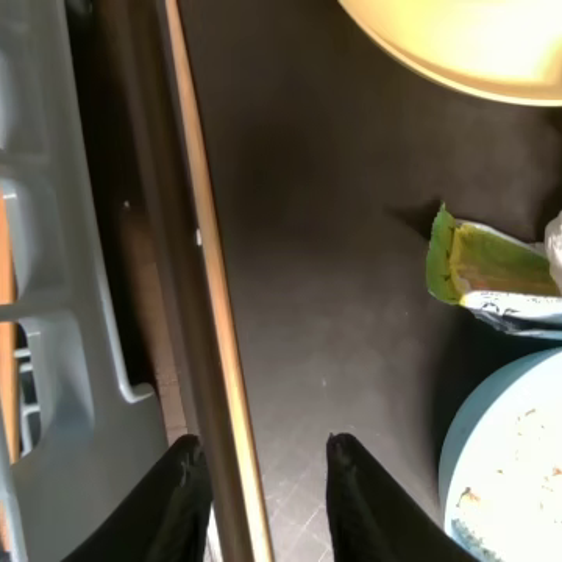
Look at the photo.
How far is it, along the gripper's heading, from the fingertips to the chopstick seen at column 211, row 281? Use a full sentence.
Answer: Along the gripper's pointing direction, the chopstick seen at column 211, row 281 lies ahead of the fingertips by 0.109 metres.
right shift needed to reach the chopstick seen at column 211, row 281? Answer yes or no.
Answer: no
